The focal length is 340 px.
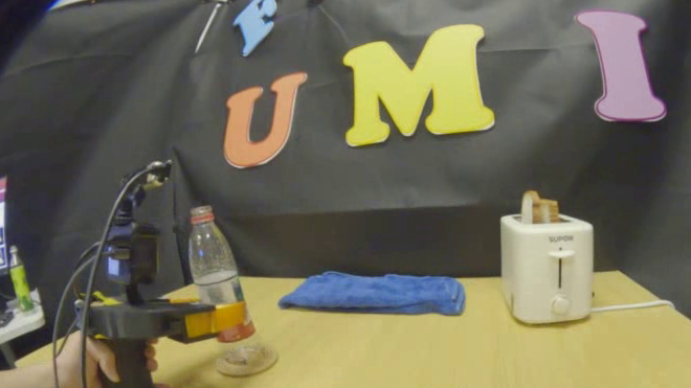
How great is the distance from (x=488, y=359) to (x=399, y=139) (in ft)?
1.887

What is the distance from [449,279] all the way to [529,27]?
2.214 ft

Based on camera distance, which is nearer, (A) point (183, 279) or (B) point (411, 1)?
(B) point (411, 1)

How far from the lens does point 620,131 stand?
1.565ft

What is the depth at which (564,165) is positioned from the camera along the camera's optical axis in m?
0.555

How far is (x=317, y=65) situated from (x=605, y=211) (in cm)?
86.5

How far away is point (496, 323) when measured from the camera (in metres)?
0.427

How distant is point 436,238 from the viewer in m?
0.703

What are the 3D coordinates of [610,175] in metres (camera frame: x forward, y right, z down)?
(0.502, 0.505, -0.067)

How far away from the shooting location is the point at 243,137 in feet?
3.385

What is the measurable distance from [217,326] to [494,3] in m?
0.900

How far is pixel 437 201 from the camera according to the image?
0.699 m

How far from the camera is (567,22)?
530mm

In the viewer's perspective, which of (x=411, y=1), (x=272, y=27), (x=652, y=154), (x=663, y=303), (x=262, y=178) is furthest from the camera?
(x=272, y=27)

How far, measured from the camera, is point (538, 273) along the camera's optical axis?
1.275 ft

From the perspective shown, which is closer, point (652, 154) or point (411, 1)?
point (652, 154)

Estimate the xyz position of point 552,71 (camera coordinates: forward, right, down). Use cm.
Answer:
(55.8, 39.3, -31.4)

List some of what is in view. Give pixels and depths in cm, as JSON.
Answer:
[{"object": "bottle", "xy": [214, 268], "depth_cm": 35.1}]
